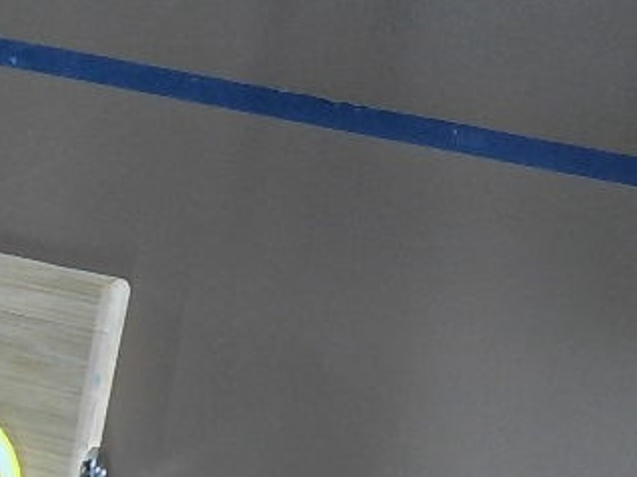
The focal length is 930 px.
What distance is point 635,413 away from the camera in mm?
317

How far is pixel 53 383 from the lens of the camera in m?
0.33

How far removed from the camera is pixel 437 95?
1.074 ft

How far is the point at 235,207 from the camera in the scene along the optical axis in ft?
1.10

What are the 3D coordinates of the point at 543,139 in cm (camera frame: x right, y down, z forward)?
(7.9, -3.5, 32.2)

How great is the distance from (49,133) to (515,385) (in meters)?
0.19

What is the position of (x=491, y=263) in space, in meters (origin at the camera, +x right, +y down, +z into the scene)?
(0.061, 0.009, 0.324)

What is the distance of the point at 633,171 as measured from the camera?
318mm

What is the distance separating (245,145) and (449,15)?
0.280 ft

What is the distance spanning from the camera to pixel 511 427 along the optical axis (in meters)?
0.32

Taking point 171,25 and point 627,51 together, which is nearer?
point 627,51

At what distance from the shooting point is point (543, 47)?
12.69 inches

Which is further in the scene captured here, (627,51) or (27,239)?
(27,239)

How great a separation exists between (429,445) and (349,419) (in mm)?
30

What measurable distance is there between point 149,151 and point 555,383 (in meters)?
0.17

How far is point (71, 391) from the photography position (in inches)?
12.87

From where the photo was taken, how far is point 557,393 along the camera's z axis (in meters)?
0.32

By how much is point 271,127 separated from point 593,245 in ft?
0.40

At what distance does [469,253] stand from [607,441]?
0.08 meters

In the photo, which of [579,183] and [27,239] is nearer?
[579,183]

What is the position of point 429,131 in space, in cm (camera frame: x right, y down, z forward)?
(3.9, -3.8, 32.8)
